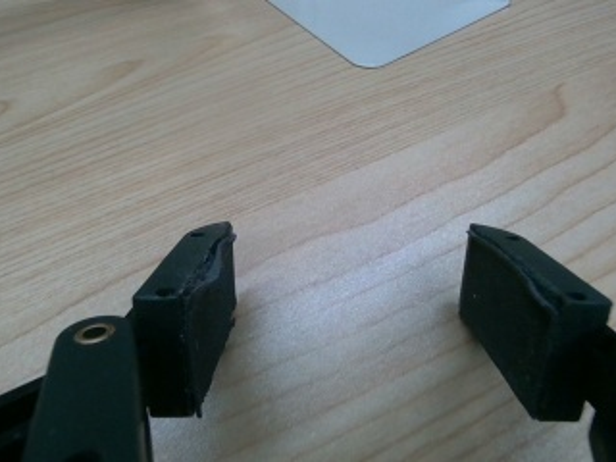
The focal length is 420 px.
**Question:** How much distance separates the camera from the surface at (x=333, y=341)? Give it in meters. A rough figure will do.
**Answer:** The camera is 0.10 m from the surface at (x=333, y=341).

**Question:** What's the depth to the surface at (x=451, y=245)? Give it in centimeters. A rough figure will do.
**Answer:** I'd say 12 cm.

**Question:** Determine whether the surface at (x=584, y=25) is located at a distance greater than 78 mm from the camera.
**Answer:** Yes

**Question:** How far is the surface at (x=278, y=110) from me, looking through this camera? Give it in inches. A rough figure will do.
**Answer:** 6 in, roughly.

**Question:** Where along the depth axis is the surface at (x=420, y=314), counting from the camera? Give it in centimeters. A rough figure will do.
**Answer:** 10 cm from the camera.

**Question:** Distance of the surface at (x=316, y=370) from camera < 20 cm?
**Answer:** Yes

